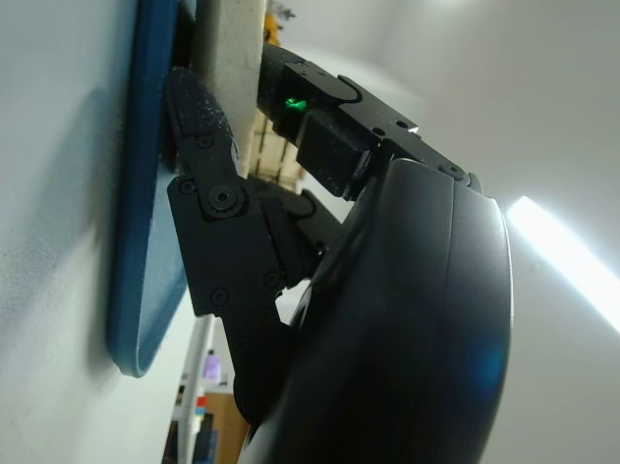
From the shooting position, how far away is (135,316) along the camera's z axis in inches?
5.15

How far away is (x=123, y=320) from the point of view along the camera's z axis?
0.129 m

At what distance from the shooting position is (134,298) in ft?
0.419

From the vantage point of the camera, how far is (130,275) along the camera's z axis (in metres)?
0.124

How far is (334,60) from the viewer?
12.238 ft
